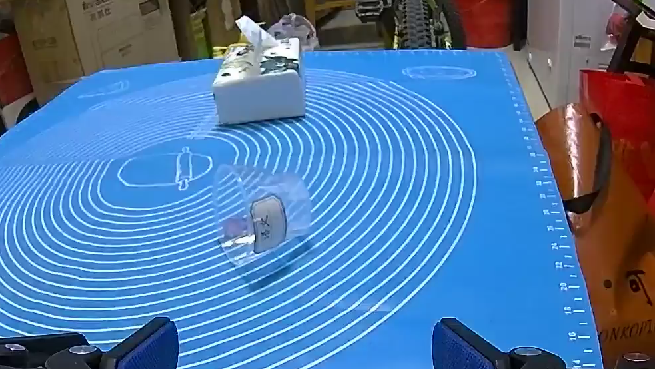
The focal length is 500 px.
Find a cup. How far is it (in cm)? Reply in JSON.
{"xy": [264, 210], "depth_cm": 28.8}
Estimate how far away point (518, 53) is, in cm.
194.4
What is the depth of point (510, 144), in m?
0.41
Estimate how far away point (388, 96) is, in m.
0.52
